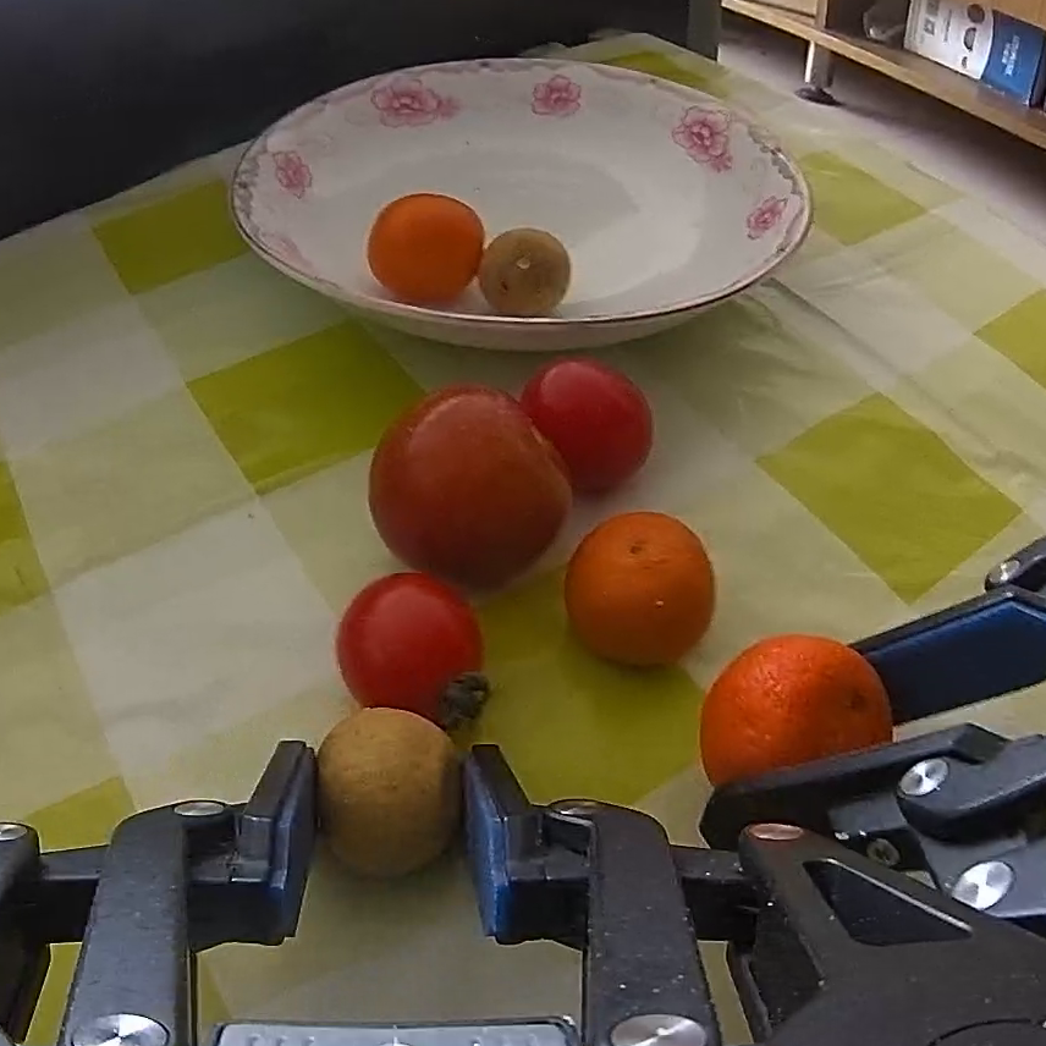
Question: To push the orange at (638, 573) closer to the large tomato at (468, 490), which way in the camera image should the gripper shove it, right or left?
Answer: Left

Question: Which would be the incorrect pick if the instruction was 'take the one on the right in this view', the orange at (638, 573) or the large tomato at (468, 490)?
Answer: The large tomato

